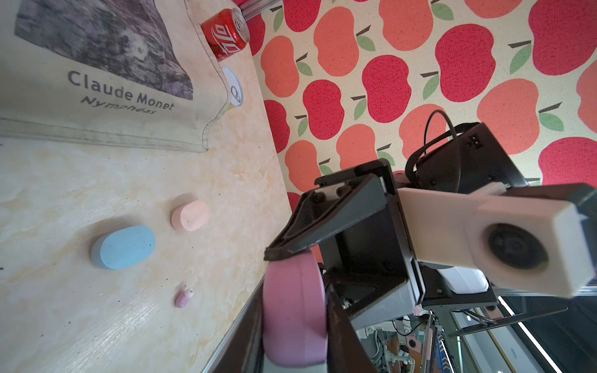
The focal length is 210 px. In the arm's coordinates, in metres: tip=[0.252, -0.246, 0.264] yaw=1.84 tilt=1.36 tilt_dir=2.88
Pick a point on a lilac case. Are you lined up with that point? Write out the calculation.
Lilac case: pixel (292, 309)
Where the gripper would land if lowered vertically: (26, 308)
Gap right in the picture ≈ -0.014 m, ignoring height (the point only appears right of the landing spot because of the viewpoint)
Gap up in the picture ≈ -0.003 m
Picture right, in the arm's axes = (cos(yaw), sin(yaw)) = (cos(1.84), sin(1.84)) = (-0.266, 0.964)
Picture up, in the arm's axes = (-sin(yaw), cos(yaw)) = (-0.964, -0.266)
Move = gap right × picture right + gap up × picture up = -0.014 × (-0.266, 0.964) + (-0.003) × (-0.964, -0.266) = (0.007, -0.013) m
Target = tip + move = (0.252, -0.246) + (0.007, -0.013) = (0.259, -0.259) m
Length of the move = √(0.007² + (-0.013)²) = 0.015 m
Lined up (within 0.02 m)? 0.015 < 0.02, so yes
